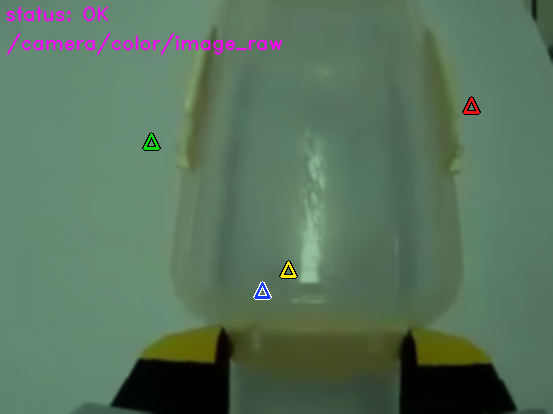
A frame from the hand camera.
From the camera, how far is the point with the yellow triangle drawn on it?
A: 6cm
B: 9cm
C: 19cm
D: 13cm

C

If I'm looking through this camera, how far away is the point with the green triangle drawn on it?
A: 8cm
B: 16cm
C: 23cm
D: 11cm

C

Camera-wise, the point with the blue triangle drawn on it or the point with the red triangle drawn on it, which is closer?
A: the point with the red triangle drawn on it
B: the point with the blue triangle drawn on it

B

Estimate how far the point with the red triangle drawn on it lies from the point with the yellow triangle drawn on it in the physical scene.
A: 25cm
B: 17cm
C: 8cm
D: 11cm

B

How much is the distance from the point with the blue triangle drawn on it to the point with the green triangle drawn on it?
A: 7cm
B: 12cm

B

